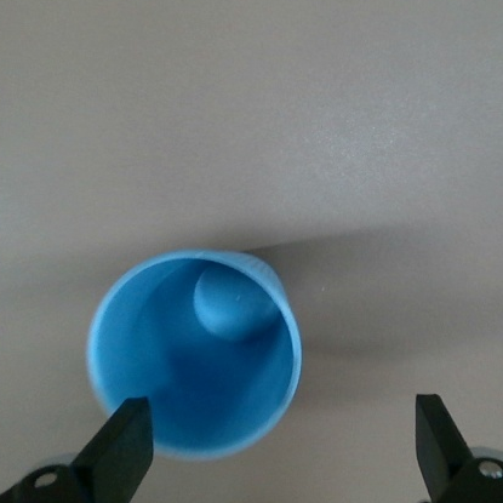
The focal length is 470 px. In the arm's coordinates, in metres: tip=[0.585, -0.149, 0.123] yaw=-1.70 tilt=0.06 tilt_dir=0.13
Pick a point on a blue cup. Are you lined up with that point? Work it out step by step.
Blue cup: at (194, 331)
Going straight down, the gripper lands at: (290, 367)
Error right in the picture ~ -0.061 m
Error up in the picture ~ -0.003 m
Picture right, in the arm's axes = (cos(yaw), sin(yaw)) = (cos(-1.70), sin(-1.70)) = (-0.129, -0.992)
Picture up, in the arm's axes = (-sin(yaw), cos(yaw)) = (0.992, -0.129)
Move = error right * picture right + error up * picture up = -0.061 * (-0.129, -0.992) + (-0.003) * (0.992, -0.129) = (0.005, 0.061) m
New position = tip + move = (0.585, -0.149) + (0.005, 0.061) = (0.590, -0.088) m
Distance to move = sqrt(0.005**2 + 0.061**2) = 0.061 m
Lined up (within 0.02 m)? 0.061 >= 0.02, so no
